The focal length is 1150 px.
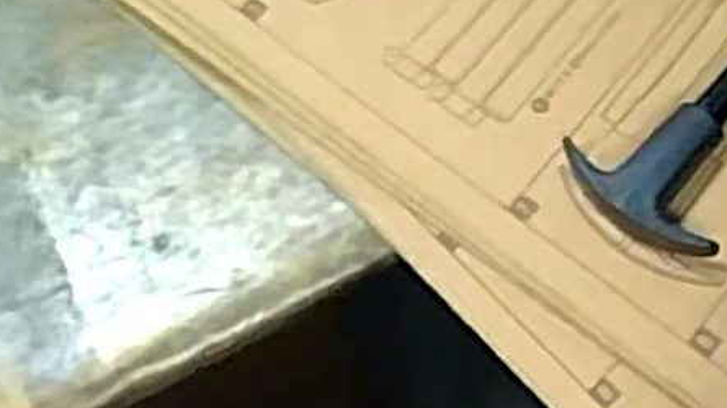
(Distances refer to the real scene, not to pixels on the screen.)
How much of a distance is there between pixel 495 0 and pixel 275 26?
7.5cm

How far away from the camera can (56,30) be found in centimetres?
44.1

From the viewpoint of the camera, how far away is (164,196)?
41.0 cm

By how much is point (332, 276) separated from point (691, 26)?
147 mm

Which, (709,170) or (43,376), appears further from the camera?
(43,376)

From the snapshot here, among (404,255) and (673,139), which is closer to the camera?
(673,139)

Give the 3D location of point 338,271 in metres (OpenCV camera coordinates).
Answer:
(-0.008, 0.023, 0.396)

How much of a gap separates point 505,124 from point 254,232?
0.315ft

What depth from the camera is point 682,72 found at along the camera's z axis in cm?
36.3

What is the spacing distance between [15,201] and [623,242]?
212mm

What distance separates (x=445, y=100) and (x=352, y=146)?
0.034m

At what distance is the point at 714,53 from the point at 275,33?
0.146m

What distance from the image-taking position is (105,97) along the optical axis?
1.403ft

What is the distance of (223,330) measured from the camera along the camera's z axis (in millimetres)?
396

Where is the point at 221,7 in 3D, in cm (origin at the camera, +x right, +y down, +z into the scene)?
(-4.8, -6.7, 39.7)

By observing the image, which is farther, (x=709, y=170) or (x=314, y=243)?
(x=314, y=243)

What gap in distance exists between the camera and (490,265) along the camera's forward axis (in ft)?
1.173

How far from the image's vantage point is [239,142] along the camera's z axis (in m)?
0.411

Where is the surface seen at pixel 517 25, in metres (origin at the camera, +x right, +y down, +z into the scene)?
(0.051, -0.059, 0.378)

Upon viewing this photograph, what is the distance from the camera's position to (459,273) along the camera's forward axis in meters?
0.362

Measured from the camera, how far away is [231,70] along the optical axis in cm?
39.5
